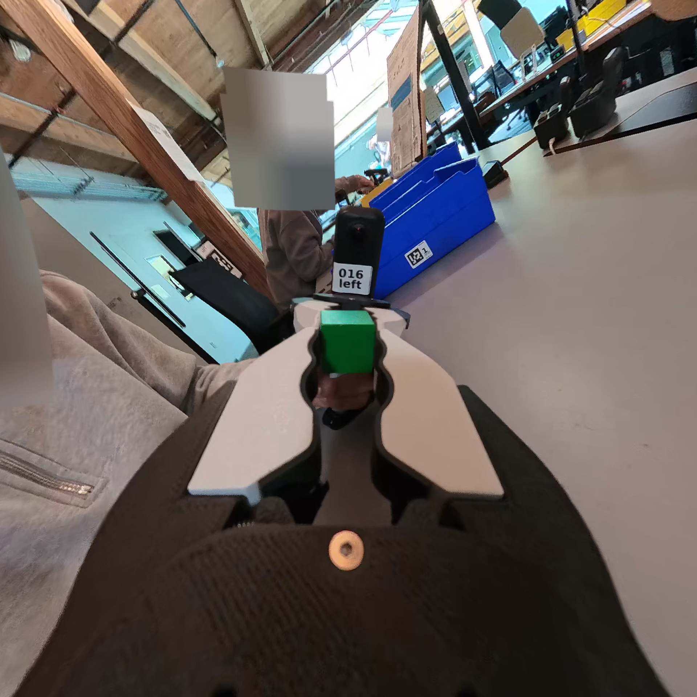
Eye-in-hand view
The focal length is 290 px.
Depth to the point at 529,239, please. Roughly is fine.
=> About 37 cm.
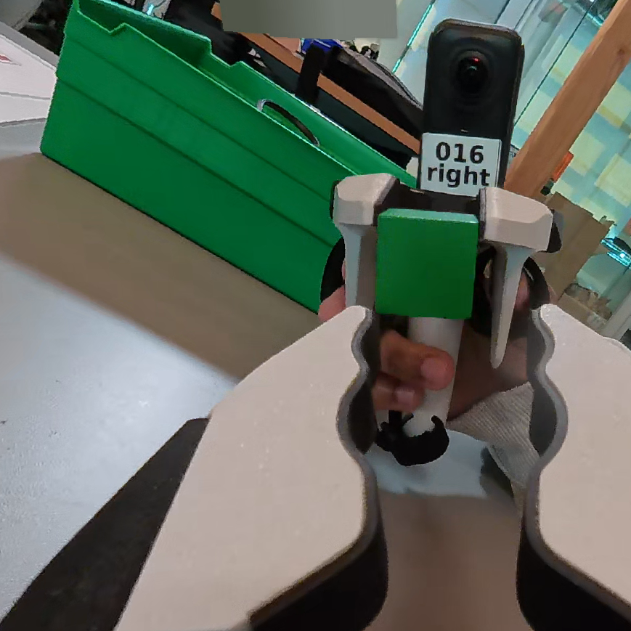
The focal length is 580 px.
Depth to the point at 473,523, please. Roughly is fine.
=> About 29 cm.
